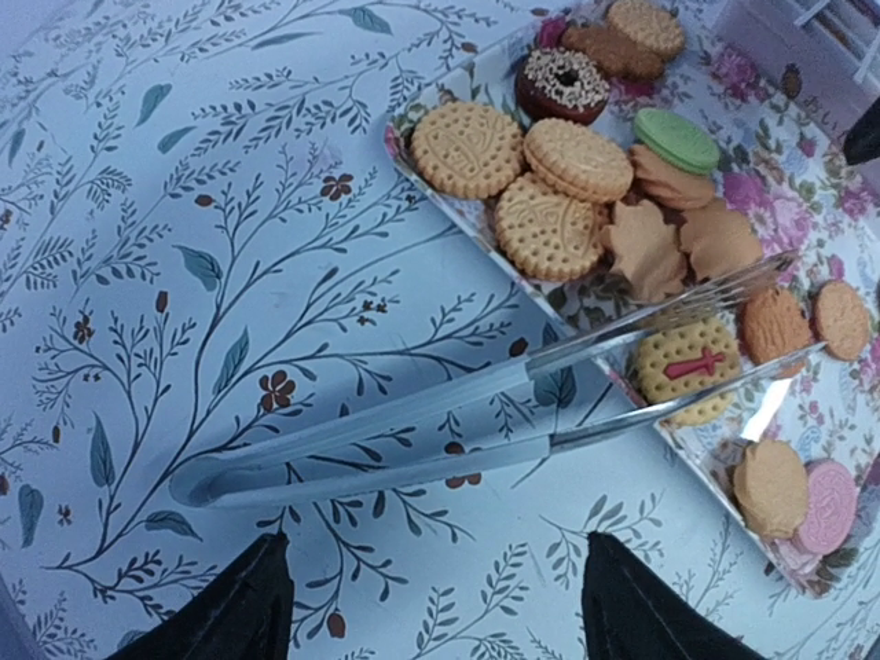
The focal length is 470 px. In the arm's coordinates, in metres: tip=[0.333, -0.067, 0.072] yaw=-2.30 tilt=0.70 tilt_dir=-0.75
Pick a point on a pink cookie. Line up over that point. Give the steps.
Pink cookie: pixel (822, 532)
Where the gripper would land: (435, 514)
Error right in the picture ≈ 0.174 m
Error up in the picture ≈ -0.028 m
Picture right, in the arm's axes = (cos(yaw), sin(yaw)) = (cos(-2.30), sin(-2.30)) = (-0.666, -0.746)
Picture up, in the arm's axes = (-sin(yaw), cos(yaw)) = (0.746, -0.666)
Move = error right · picture right + error up · picture up = 0.174 · (-0.666, -0.746) + (-0.028) · (0.746, -0.666) = (-0.137, -0.111) m
New position = tip + move = (0.333, -0.067) + (-0.137, -0.111) = (0.196, -0.178) m
Length of the move = √((-0.137)² + (-0.111)²) = 0.176 m
Lined up before moving (within 0.02 m)? 0.176 ≥ 0.02, so no
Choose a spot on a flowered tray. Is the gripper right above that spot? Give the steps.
Flowered tray: pixel (784, 175)
Where the gripper would land: (435, 514)
Error right in the picture ≈ 0.191 m
Error up in the picture ≈ 0.155 m
Picture right, in the arm's axes = (cos(yaw), sin(yaw)) = (cos(-2.30), sin(-2.30)) = (-0.666, -0.746)
Picture up, in the arm's axes = (-sin(yaw), cos(yaw)) = (0.746, -0.666)
Move = error right · picture right + error up · picture up = 0.191 · (-0.666, -0.746) + 0.155 · (0.746, -0.666) = (-0.012, -0.246) m
New position = tip + move = (0.333, -0.067) + (-0.012, -0.246) = (0.321, -0.313) m
Length of the move = √((-0.012)² + (-0.246)²) = 0.246 m
Lined up (within 0.02 m)? 0.246 ≥ 0.02, so no
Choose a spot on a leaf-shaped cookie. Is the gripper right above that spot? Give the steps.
Leaf-shaped cookie: pixel (642, 244)
Where the gripper would land: (435, 514)
Error right in the picture ≈ 0.079 m
Error up in the picture ≈ 0.098 m
Picture right, in the arm's axes = (cos(yaw), sin(yaw)) = (cos(-2.30), sin(-2.30)) = (-0.666, -0.746)
Picture up, in the arm's axes = (-sin(yaw), cos(yaw)) = (0.746, -0.666)
Move = error right · picture right + error up · picture up = 0.079 · (-0.666, -0.746) + 0.098 · (0.746, -0.666) = (0.020, -0.124) m
New position = tip + move = (0.333, -0.067) + (0.020, -0.124) = (0.353, -0.191) m
Length of the move = √(0.020² + (-0.124)²) = 0.126 m
Lined up (within 0.02 m)? 0.126 ≥ 0.02, so no
